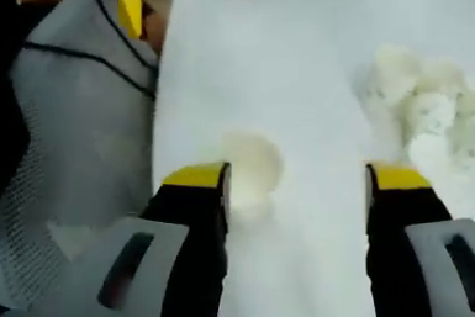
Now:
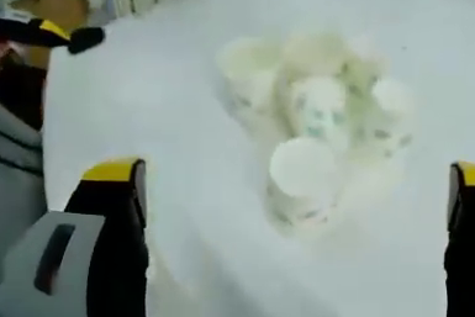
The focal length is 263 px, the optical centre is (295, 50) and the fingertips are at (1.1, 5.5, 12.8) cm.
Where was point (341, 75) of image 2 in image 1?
[454, 101]
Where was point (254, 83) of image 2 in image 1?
[396, 84]
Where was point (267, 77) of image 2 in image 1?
[408, 83]
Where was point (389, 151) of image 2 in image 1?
[469, 165]
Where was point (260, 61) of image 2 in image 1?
[407, 69]
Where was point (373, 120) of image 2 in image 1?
[467, 141]
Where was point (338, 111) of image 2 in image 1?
[449, 127]
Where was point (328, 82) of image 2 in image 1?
[447, 102]
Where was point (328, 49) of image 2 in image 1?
[453, 78]
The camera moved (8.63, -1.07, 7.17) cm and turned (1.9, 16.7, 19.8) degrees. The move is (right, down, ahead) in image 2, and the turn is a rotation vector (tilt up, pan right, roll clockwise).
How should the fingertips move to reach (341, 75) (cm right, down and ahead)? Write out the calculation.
Same point in image 1: (454, 101)
Lens distortion: too large to triangulate
Depth by eye ≈ 28.2 cm
Right of the camera = (x − centre x) × depth / focal length = (341 − 295) × 28.2 / 263 = 4.9 cm
Down from the camera = (y − centre y) × depth / focal length = (75 − 50) × 28.2 / 263 = 2.7 cm
Offset = (right, down, depth) − fingertips = (4.9, 2.7, 28.2) − (1.1, 5.5, 12.8) = (3.8, -2.8, 15.4) cm
Would the fingertips close on that exact spot? no
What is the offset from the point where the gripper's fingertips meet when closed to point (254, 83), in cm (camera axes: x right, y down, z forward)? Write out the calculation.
Same point in image 1: (396, 84)
Lens distortion: too large to triangulate
Depth by eye ≈ 26.8 cm
Right of the camera = (x − centre x) × depth / focal length = (254 − 295) × 26.8 / 263 = -4.2 cm
Down from the camera = (y − centre y) × depth / focal length = (83 − 50) × 26.8 / 263 = 3.4 cm
Offset = (right, down, depth) − fingertips = (-4.2, 3.4, 26.8) − (1.1, 5.5, 12.8) = (-5.3, -2.1, 14.0) cm
Would the fingertips close on that exact spot? no
